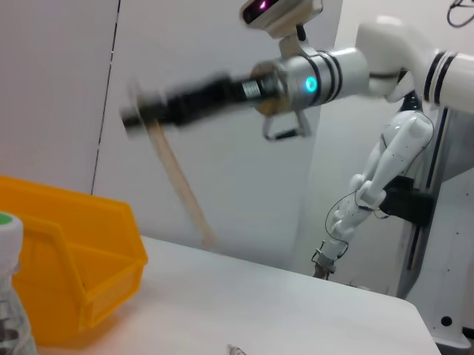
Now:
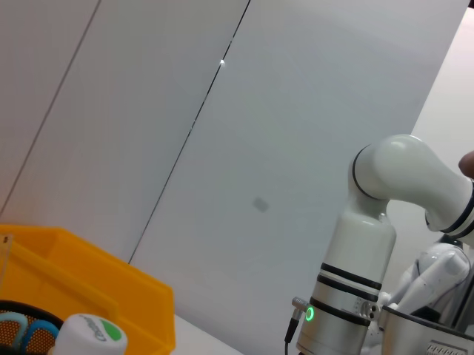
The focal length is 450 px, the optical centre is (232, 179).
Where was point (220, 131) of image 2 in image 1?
[145, 37]
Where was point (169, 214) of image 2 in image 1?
[117, 140]
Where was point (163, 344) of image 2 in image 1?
[133, 260]
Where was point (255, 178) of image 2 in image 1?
[197, 79]
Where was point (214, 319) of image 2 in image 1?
[192, 232]
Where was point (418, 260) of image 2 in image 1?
[382, 134]
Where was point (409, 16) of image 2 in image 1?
out of view
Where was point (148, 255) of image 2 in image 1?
[107, 188]
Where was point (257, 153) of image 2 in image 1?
[191, 51]
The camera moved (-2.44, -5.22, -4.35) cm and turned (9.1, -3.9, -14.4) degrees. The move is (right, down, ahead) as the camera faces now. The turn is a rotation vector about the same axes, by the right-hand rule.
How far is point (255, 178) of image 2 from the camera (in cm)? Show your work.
Match in image 1: (197, 79)
Lens distortion: small
Without the rotation = (197, 79) rotated by (-9.1, 3.9, 14.4) degrees = (244, 150)
Disparity in y = 150 - 178 = -28 px
Pixels from centre = 150 - 179 = -29 px
Depth = (focal length * move down - pixels from centre * move ahead) / disparity = (450 * (-5.22) - (-29) * (-4.35)) / (-28) = (-2349 - 126.15) / (-28) = -2475.15 / (-28) = 88.4 cm
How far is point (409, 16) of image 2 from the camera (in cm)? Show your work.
Match in image 1: out of view, so can't triangulate
Depth by eye ≈ 87.0 cm
